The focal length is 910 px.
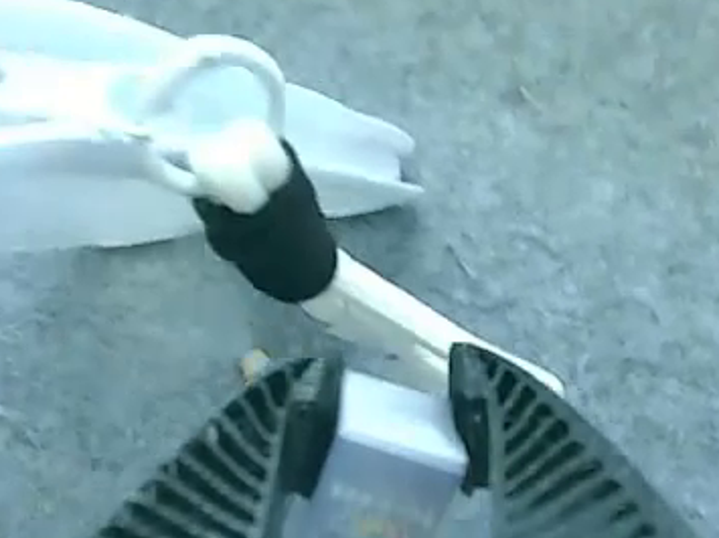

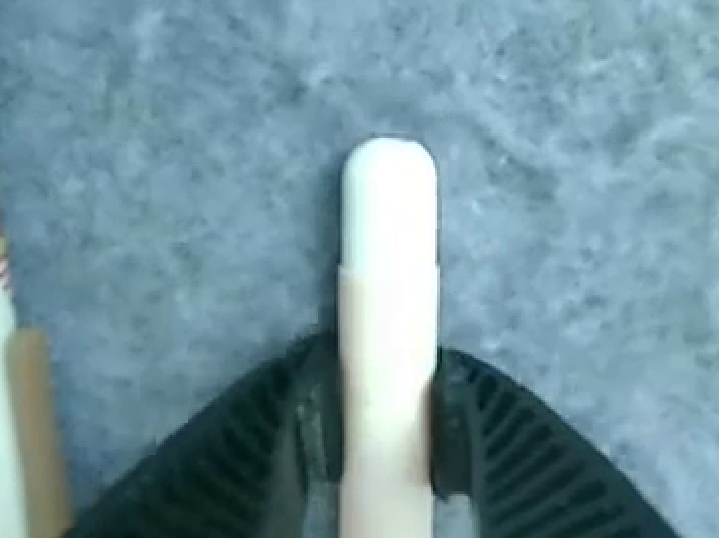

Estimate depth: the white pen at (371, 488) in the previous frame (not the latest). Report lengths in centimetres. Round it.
12
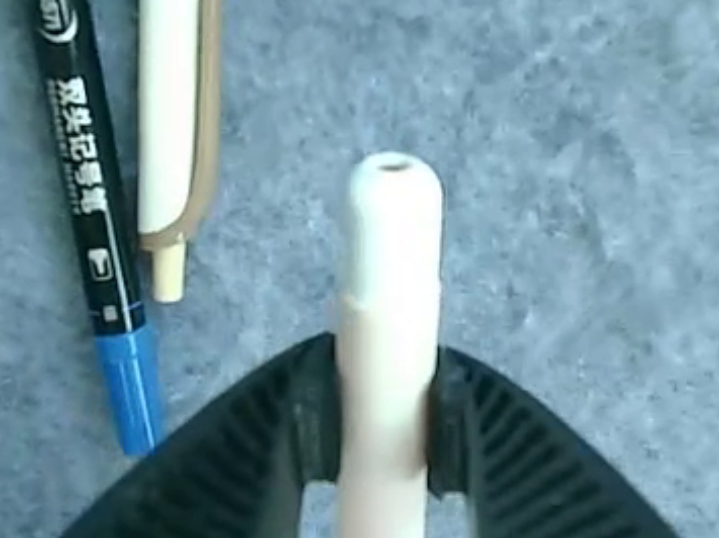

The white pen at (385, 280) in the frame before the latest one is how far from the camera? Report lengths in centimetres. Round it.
12
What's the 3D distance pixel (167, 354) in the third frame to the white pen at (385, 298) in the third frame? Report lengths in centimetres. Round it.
9
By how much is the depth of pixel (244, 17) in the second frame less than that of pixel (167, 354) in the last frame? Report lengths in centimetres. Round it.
7
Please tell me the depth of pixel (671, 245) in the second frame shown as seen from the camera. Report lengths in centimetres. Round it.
13
